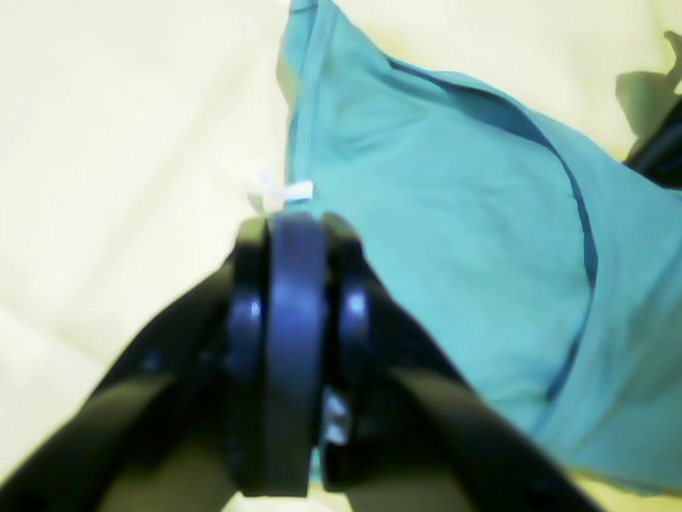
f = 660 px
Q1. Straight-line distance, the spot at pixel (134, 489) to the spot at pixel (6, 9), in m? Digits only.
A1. 0.355

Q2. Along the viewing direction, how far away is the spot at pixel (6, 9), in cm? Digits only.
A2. 34.6

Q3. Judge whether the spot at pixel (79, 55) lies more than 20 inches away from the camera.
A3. no

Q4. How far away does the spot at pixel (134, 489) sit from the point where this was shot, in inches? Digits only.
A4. 2.7

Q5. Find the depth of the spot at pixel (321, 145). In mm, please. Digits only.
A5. 351

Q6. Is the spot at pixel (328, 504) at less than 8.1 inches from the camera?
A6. no

